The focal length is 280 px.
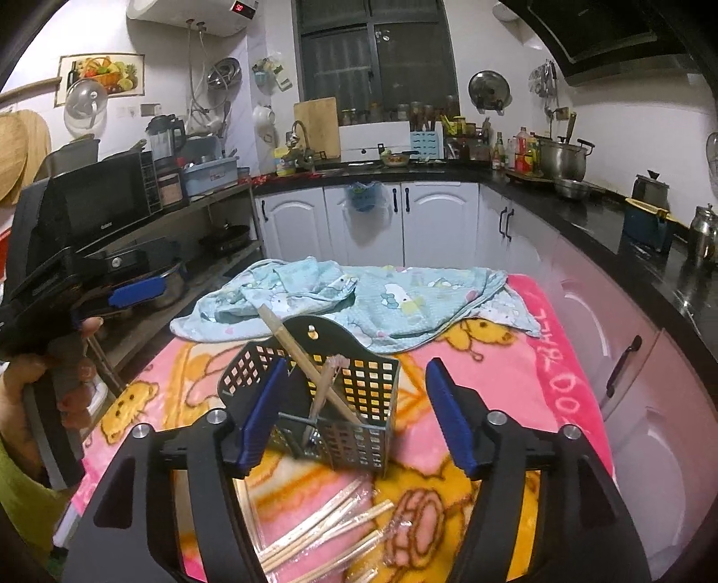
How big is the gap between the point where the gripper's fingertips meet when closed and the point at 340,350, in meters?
0.141

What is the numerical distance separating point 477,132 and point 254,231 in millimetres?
1558

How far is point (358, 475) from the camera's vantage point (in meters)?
0.257

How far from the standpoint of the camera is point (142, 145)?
680 millimetres

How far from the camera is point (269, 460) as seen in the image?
27.7 cm

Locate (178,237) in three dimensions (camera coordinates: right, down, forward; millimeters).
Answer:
(-1005, -323, 1306)

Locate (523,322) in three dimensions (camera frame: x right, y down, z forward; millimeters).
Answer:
(310, 52, 443)

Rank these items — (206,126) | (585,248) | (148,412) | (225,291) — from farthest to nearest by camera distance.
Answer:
(206,126), (225,291), (585,248), (148,412)

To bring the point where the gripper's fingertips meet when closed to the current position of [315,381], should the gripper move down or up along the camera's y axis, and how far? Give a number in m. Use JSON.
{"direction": "down", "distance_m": 0.039}

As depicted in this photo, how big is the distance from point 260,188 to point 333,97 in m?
1.005

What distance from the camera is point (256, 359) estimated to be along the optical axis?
0.994 feet

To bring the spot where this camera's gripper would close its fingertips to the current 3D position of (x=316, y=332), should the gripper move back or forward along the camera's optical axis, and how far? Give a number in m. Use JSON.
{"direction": "forward", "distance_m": 0.141}

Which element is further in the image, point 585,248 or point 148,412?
point 585,248

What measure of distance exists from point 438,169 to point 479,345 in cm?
118.7

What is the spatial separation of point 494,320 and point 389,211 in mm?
1035

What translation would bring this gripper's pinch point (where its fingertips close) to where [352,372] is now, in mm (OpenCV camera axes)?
(-5, 44, 147)

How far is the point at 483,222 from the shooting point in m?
1.245

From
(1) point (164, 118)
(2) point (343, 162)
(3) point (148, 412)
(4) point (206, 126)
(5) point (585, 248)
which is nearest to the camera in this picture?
(3) point (148, 412)

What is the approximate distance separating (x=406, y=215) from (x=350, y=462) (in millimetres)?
1289

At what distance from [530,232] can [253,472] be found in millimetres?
875

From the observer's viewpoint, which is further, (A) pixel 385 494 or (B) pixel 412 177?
(B) pixel 412 177

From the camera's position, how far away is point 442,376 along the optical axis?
105 mm

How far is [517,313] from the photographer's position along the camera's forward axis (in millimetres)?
470

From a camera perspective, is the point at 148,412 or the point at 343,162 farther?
the point at 343,162

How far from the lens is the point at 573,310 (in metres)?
0.458

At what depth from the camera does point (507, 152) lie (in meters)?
1.407

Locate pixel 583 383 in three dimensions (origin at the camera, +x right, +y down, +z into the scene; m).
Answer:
(0.339, 0.133, 0.291)
